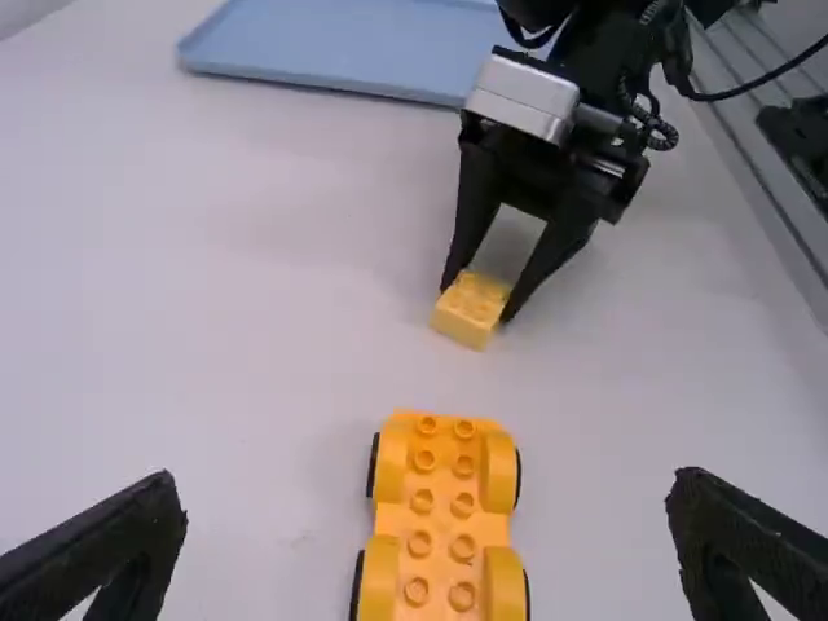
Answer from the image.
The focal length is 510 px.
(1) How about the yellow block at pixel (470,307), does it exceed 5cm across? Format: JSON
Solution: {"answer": false}
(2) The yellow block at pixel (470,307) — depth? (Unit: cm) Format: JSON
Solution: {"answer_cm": 26.9}
